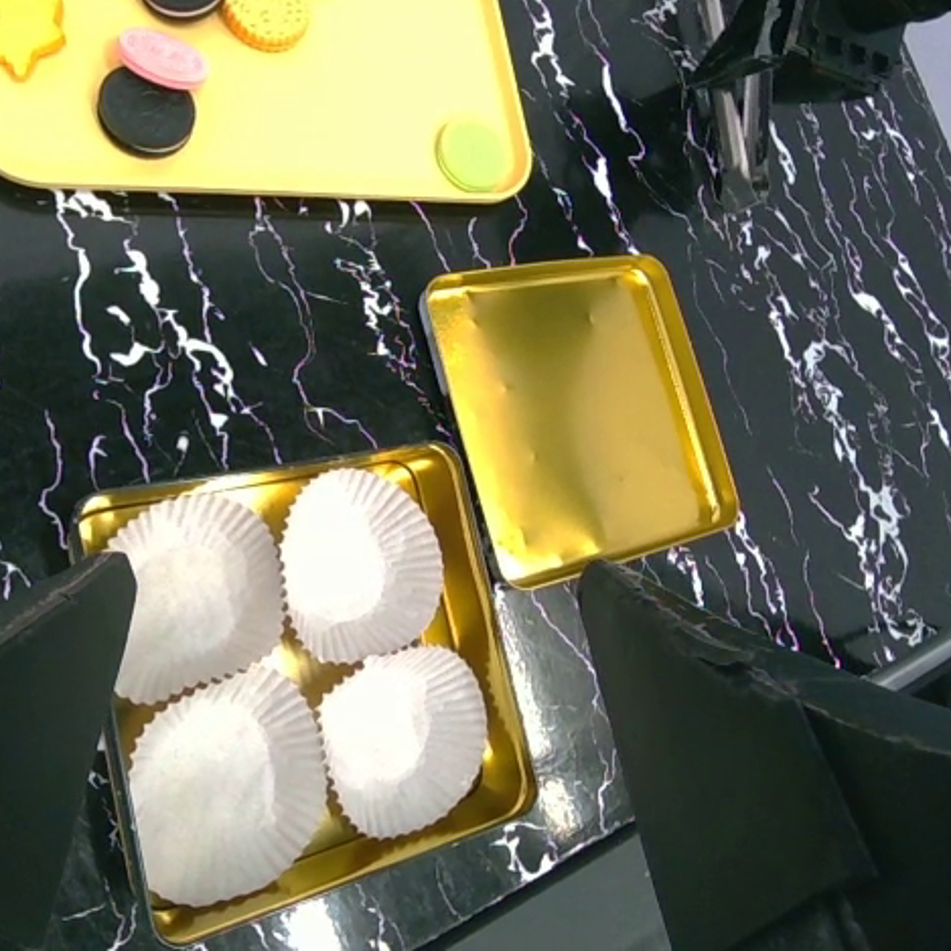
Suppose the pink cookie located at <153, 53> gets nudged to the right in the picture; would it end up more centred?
Yes.

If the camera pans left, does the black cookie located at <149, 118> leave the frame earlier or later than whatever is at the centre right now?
Later.

